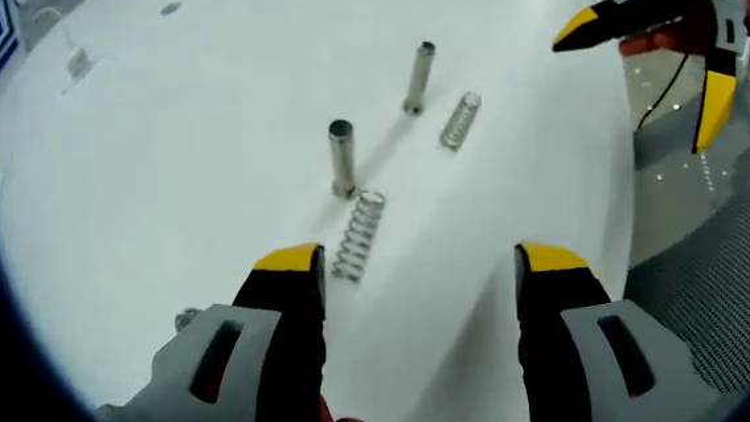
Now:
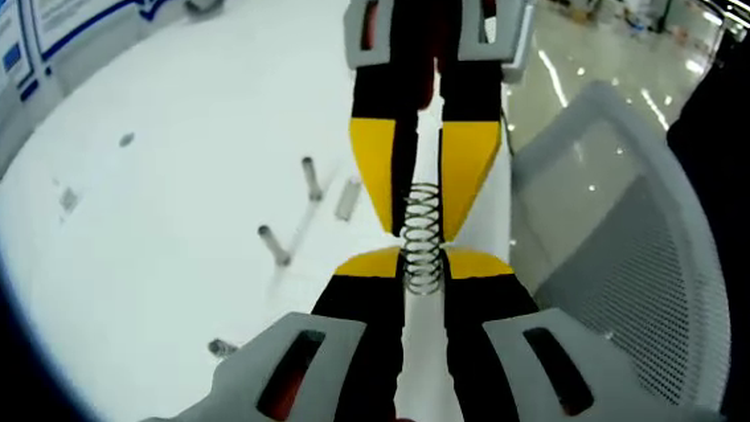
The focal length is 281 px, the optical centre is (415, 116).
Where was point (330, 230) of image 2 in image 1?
[425, 156]
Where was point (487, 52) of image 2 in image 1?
moved
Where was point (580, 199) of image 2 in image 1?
[697, 193]
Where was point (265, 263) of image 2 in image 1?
[321, 181]
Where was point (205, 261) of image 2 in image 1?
[225, 162]
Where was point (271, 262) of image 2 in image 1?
[329, 184]
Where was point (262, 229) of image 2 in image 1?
[337, 126]
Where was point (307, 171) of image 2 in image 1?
[422, 62]
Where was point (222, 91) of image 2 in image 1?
out of view
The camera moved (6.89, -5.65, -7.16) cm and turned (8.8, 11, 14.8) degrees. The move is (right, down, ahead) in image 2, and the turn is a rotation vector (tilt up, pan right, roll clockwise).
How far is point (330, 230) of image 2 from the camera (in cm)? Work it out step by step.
In image 1: (425, 156)
Lens distortion: too large to triangulate
Estimated depth ≈ 25.6 cm
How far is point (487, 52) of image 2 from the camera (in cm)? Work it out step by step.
In image 1: it moved, so can't triangulate
Estimated depth ≈ 9.7 cm
